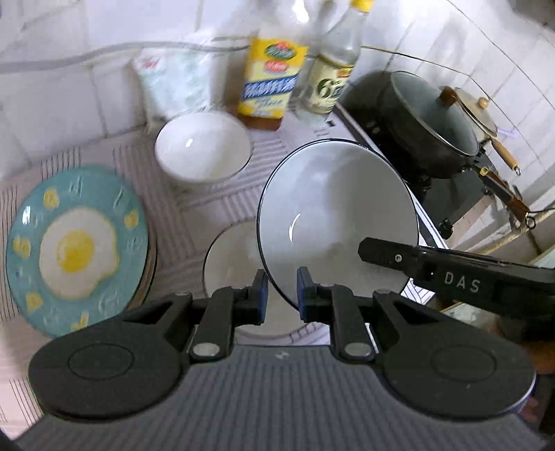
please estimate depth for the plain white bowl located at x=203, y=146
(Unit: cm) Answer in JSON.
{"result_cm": 33.7}
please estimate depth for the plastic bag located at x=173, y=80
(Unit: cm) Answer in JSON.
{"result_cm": 28.2}
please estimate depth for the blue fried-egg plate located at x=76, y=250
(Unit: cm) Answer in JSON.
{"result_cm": 22.6}
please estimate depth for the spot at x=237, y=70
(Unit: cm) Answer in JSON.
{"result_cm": 37.3}
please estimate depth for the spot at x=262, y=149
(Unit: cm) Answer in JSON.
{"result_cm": 39.3}
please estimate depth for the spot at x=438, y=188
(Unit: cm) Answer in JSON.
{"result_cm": 61.2}
